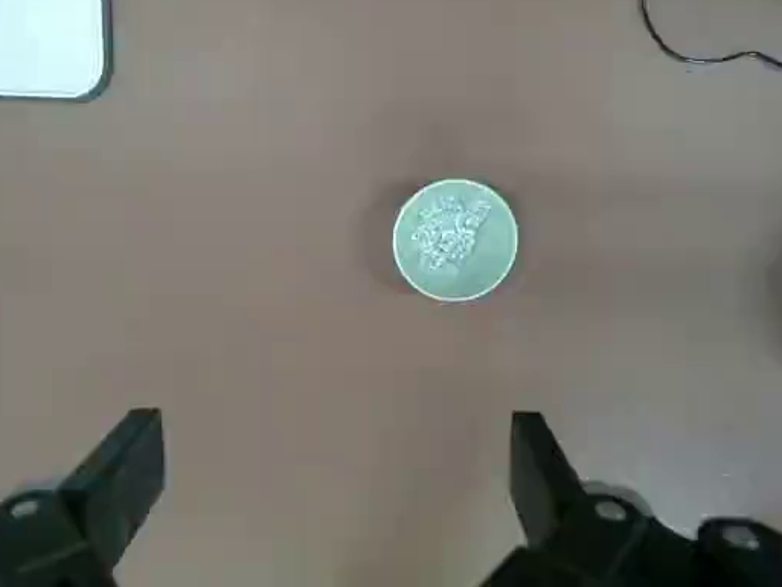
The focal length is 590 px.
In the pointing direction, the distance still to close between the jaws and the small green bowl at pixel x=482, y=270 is 0.42m.
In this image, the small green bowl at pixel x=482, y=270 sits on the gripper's right.
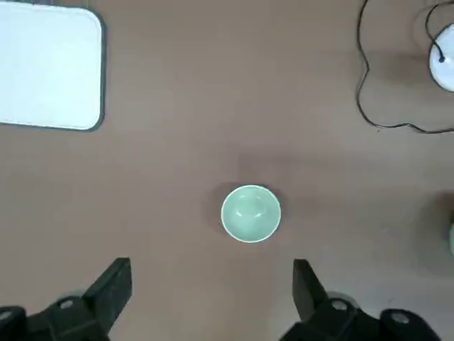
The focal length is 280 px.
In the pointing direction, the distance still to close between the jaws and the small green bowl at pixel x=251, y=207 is 0.43m.
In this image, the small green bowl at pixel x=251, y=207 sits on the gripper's right.
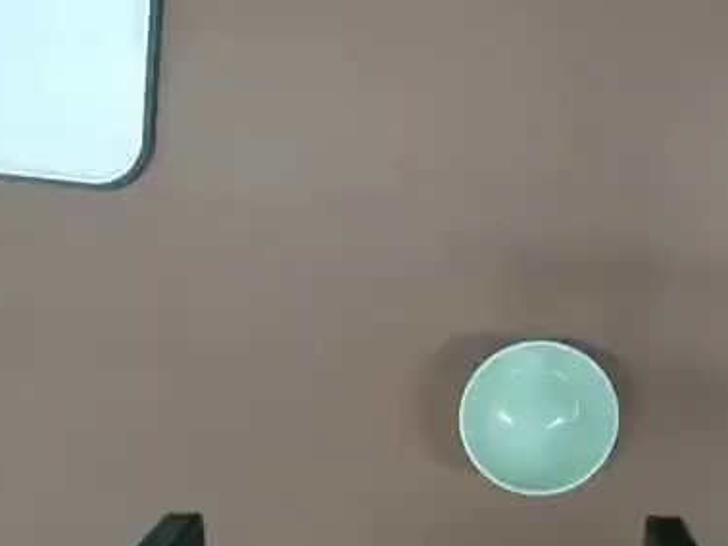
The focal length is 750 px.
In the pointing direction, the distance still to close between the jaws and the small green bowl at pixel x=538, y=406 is 0.43m.
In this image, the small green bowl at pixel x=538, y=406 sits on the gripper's right.
